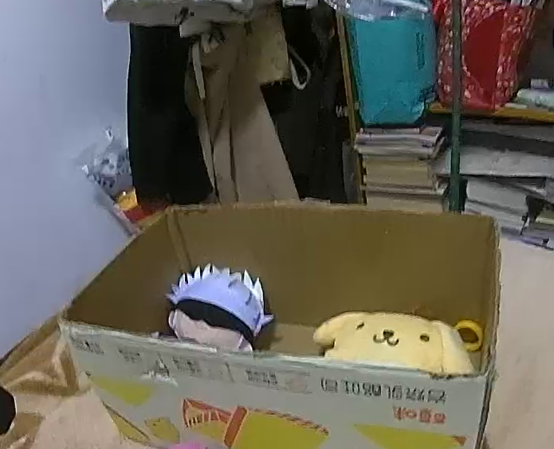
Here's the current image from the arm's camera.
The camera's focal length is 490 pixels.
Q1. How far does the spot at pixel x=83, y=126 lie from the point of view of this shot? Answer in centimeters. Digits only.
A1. 122.8

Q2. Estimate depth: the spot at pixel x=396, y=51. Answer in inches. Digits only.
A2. 38.3

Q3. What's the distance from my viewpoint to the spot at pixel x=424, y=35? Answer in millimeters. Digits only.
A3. 956

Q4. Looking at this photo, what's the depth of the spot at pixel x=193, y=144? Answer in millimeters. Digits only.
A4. 1160

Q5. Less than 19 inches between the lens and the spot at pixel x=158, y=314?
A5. yes

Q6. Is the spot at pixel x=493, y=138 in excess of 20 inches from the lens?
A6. yes

